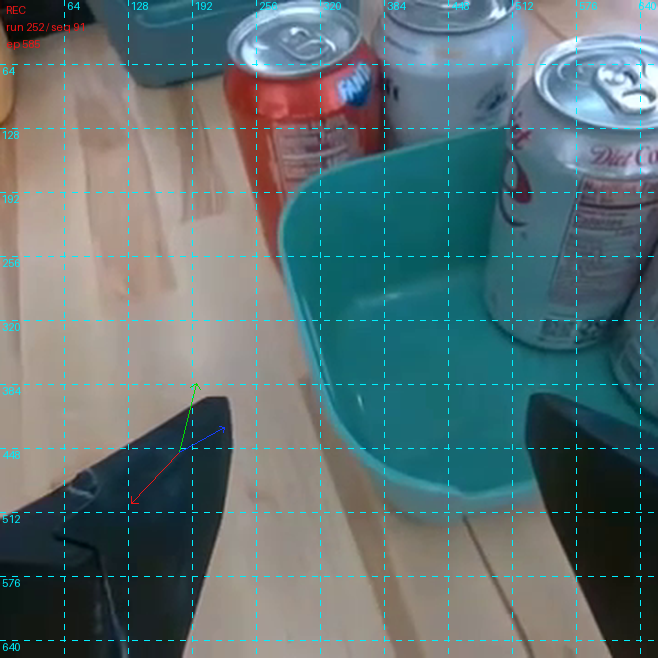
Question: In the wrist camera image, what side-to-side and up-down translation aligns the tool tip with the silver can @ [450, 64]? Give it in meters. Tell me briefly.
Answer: 0.032 metres right and 0.071 metres up, roughly.

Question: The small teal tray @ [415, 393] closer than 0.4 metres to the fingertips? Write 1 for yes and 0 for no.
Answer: 1

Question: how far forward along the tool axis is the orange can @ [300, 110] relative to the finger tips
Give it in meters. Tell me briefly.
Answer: Approximately 0.150 metres.

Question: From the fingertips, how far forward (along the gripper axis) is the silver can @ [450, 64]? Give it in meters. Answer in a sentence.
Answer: The silver can @ [450, 64] is 0.159 metres ahead.

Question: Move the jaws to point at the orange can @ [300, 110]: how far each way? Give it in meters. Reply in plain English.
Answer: Needs 0.027 metres left and 0.054 metres up to point at the orange can @ [300, 110].

